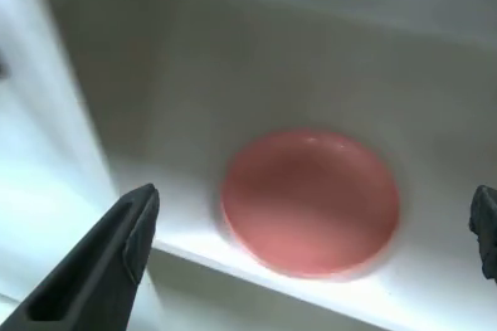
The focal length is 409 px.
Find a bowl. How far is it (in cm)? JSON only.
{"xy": [309, 201], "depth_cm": 36.6}
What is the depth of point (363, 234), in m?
0.347
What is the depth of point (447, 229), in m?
0.372
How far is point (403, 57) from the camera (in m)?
0.533
